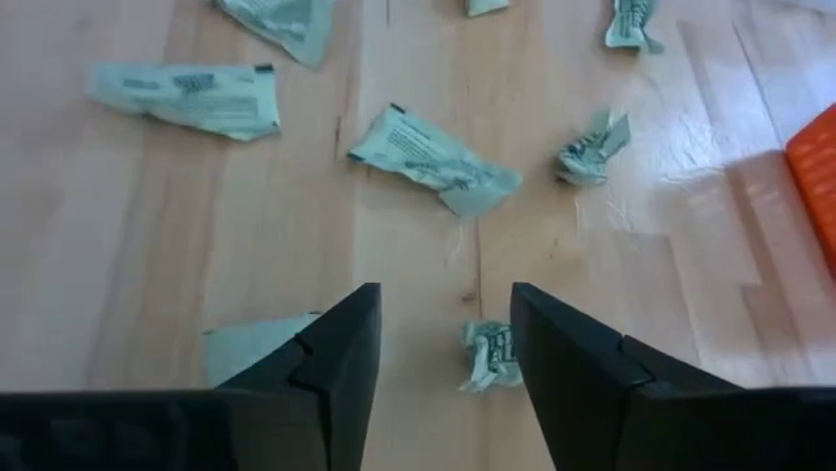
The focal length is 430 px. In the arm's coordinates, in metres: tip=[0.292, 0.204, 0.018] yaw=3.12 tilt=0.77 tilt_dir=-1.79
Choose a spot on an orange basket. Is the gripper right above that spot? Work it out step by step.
Orange basket: at (811, 148)
Spot straight below the gripper: (429, 329)
Error right in the picture ≈ 0.190 m
Error up in the picture ≈ 0.092 m
Picture right, in the arm's axes = (cos(yaw), sin(yaw)) = (cos(3.12), sin(3.12)) = (-1.000, 0.022)
Picture up, in the arm's axes = (-sin(yaw), cos(yaw)) = (-0.022, -1.000)
Move = error right × picture right + error up × picture up = 0.190 × (-1.000, 0.022) + 0.092 × (-0.022, -1.000) = (-0.192, -0.088) m
New position = tip + move = (0.292, 0.204) + (-0.192, -0.088) = (0.100, 0.116) m
Distance to move = √((-0.192)² + (-0.088)²) = 0.211 m
Lined up (within 0.02 m)? 0.211 ≥ 0.02, so no
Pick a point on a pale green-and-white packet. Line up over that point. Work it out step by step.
Pale green-and-white packet: at (216, 98)
Spot straight below the gripper: (429, 329)
Error right in the picture ≈ -0.077 m
Error up in the picture ≈ 0.075 m
Picture right, in the arm's axes = (cos(yaw), sin(yaw)) = (cos(3.12), sin(3.12)) = (-1.000, 0.022)
Picture up, in the arm's axes = (-sin(yaw), cos(yaw)) = (-0.022, -1.000)
Move = error right × picture right + error up × picture up = -0.077 × (-1.000, 0.022) + 0.075 × (-0.022, -1.000) = (0.075, -0.077) m
New position = tip + move = (0.292, 0.204) + (0.075, -0.077) = (0.367, 0.127) m
Distance to move = √(0.075² + (-0.077)²) = 0.107 m
Lined up before moving (within 0.02 m)? 0.107 ≥ 0.02, so no
